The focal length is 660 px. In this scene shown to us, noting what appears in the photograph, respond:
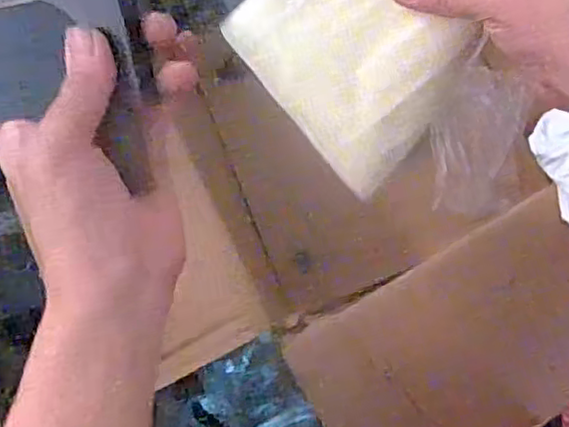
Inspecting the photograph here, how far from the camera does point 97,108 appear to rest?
30.6 cm

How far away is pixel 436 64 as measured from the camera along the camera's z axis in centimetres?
33.6

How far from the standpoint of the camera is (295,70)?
33.8 cm

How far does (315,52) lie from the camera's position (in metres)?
0.334

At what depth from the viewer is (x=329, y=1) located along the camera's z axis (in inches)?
12.76

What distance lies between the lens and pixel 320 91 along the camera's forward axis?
33.9 centimetres

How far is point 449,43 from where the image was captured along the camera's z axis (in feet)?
1.092

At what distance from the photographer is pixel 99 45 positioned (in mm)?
306
